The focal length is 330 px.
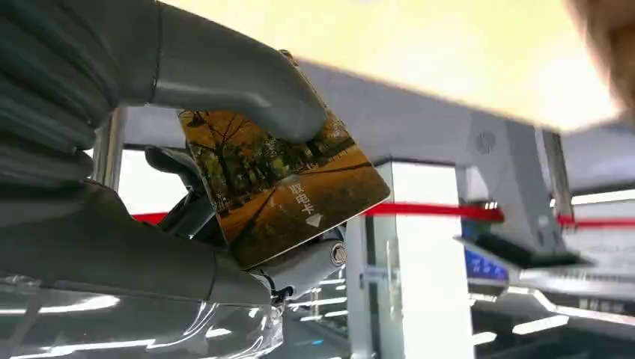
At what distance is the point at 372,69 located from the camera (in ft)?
1.046

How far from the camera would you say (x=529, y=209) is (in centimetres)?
123.0

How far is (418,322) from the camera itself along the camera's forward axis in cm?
329.3

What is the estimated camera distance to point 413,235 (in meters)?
3.471

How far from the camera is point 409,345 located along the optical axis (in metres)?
3.194

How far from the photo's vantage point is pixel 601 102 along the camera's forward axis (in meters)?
0.403

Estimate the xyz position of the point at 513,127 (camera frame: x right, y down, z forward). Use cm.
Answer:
(79.4, -22.4, 130.9)

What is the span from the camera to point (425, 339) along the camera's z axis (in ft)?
10.795

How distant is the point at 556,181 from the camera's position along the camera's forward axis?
5.385 ft

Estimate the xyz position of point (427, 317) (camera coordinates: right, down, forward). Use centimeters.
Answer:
(114.2, 141.0, 335.4)

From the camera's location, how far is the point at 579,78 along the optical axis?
0.343m

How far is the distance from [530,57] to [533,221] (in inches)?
44.96

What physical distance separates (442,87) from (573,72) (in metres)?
0.130

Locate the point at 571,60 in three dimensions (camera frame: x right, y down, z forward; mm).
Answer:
(242, -117, 306)

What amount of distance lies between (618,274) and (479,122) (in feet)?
22.567

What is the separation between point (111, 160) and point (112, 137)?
0.199 feet

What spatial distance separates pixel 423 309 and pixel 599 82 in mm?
3415
